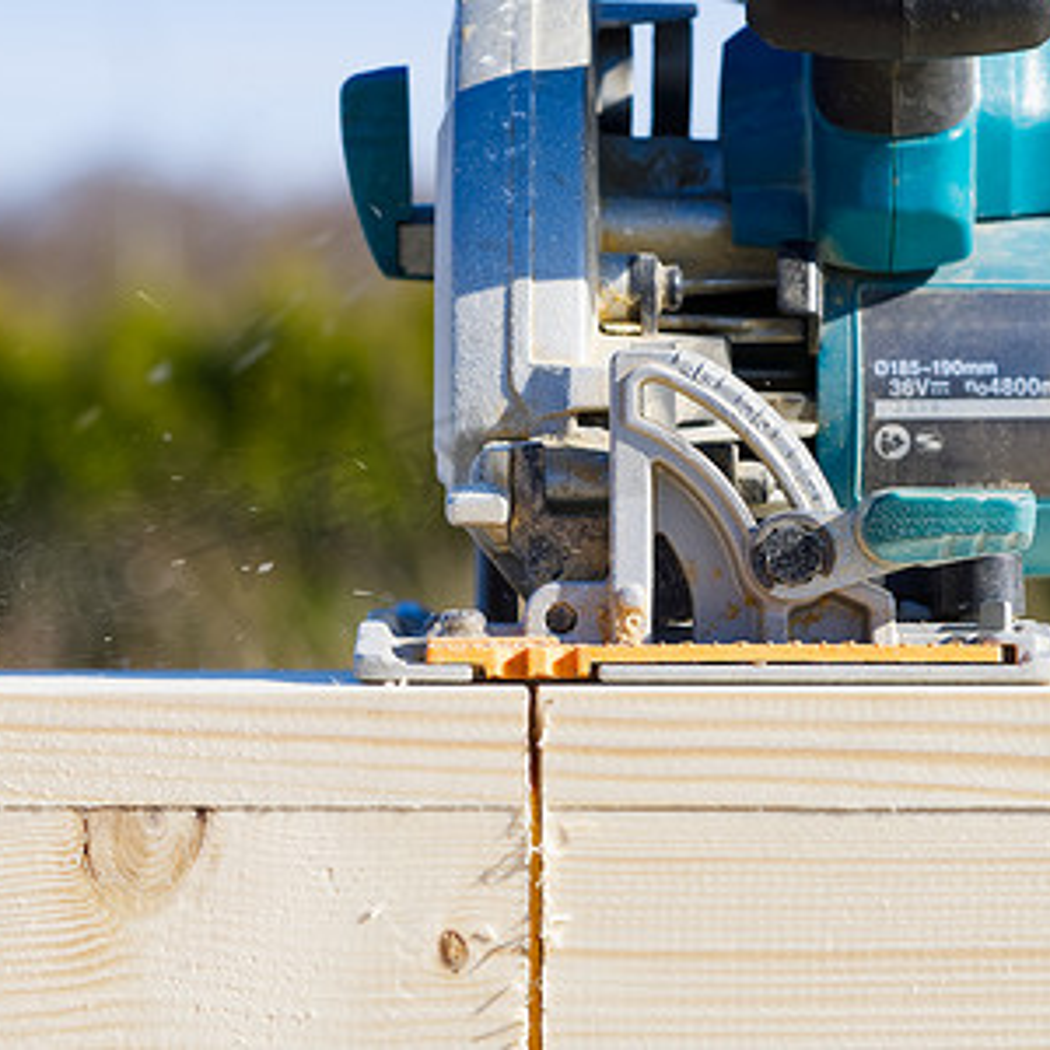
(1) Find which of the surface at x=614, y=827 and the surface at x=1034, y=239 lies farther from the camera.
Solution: the surface at x=1034, y=239
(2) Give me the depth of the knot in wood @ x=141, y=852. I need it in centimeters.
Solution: approximately 61.1 cm
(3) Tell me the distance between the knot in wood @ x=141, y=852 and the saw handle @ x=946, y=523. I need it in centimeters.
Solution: approximately 20.1 cm
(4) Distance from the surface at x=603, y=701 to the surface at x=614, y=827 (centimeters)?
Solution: approximately 2.5 cm
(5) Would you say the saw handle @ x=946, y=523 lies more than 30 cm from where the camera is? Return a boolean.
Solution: true
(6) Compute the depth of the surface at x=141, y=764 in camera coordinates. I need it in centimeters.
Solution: approximately 61.1 cm
